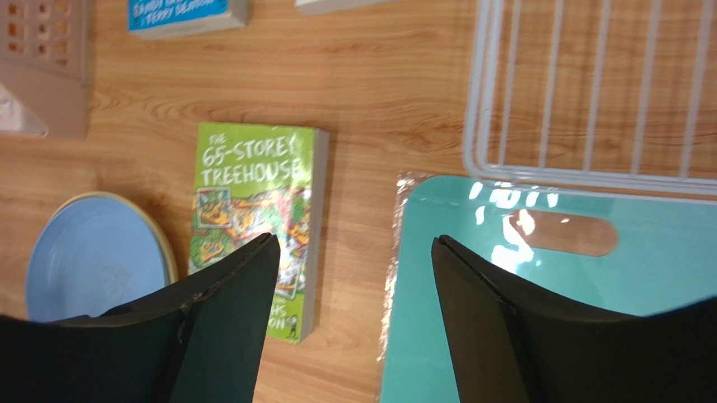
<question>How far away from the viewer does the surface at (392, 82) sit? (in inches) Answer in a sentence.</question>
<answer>The surface at (392, 82) sits 12.7 in from the camera.</answer>
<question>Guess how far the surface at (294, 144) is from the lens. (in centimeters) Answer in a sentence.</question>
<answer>The depth of the surface at (294, 144) is 31.8 cm.</answer>
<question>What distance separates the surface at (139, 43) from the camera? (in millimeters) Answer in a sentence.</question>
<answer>Looking through the camera, the surface at (139, 43) is about 399 mm away.</answer>
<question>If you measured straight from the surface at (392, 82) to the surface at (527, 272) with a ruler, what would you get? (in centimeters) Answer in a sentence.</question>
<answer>The real-world distance between the surface at (392, 82) and the surface at (527, 272) is approximately 20.0 cm.</answer>
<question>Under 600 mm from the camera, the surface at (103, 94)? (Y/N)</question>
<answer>Y</answer>
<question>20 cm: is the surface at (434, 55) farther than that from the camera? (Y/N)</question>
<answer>Y</answer>
